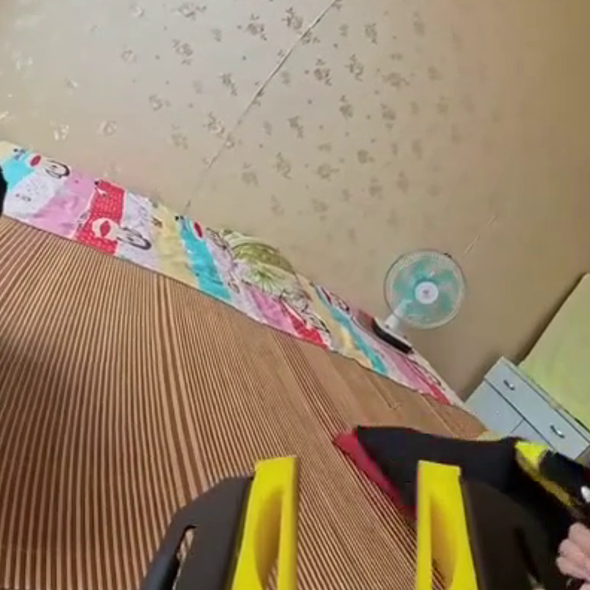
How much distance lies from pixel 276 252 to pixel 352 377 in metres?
0.999

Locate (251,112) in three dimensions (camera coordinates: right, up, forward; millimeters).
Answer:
(-239, 947, 2181)

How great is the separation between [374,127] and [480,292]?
1396 mm

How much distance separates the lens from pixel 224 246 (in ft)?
7.051

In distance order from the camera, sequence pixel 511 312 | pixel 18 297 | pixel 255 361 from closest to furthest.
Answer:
pixel 18 297 → pixel 255 361 → pixel 511 312

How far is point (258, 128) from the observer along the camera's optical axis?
222.2 cm

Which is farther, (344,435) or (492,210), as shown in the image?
(492,210)

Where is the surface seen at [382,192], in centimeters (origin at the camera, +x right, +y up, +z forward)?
(48.2, 61.6, 250.7)

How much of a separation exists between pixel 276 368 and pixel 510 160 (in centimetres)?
233.5

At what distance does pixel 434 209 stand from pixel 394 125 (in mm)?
581

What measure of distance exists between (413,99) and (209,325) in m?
1.901

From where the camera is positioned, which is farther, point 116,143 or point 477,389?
point 477,389

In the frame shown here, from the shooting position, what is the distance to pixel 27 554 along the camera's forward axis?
0.322 metres

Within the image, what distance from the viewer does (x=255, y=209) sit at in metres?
2.371

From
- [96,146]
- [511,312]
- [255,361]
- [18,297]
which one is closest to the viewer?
[18,297]

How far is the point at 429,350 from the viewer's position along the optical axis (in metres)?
3.005

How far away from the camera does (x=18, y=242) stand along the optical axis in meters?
1.013

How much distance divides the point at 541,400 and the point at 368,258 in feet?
5.526

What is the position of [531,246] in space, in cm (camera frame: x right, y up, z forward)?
(168.5, 47.3, 288.9)

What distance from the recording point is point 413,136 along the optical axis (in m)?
2.419

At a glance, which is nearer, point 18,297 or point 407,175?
point 18,297

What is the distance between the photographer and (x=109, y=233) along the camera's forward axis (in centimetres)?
143.6

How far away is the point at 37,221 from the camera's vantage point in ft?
4.010
